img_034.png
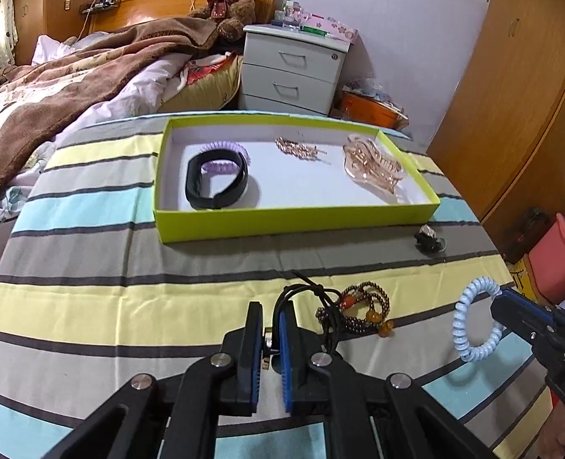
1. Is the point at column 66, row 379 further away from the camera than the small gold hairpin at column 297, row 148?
no
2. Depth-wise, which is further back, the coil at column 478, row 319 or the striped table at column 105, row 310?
the coil
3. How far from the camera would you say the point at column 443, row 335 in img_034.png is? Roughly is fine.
18 cm
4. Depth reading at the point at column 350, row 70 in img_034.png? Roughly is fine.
116 cm
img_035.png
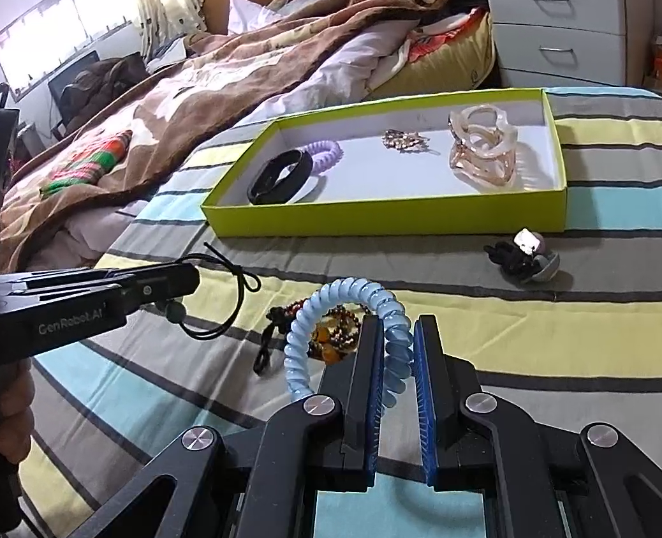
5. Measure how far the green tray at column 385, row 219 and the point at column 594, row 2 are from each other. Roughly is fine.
85 cm
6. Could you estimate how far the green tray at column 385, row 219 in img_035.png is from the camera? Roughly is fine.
25 cm
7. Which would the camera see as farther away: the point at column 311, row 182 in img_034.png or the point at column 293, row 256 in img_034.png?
the point at column 311, row 182 in img_034.png
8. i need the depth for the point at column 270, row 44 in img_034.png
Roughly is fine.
79 cm
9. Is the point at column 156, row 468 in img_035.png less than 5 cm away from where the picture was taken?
no
